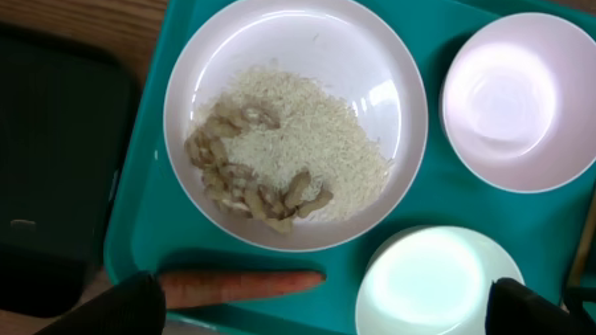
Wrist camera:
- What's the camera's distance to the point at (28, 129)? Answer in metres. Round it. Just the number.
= 0.32
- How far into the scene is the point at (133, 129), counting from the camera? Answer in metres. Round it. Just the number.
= 0.32
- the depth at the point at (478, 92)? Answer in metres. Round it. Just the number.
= 0.31
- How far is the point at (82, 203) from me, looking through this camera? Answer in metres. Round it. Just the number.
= 0.33
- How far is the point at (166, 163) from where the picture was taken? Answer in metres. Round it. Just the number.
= 0.33
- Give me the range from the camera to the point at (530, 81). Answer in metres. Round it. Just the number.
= 0.31
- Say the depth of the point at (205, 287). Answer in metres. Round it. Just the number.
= 0.31
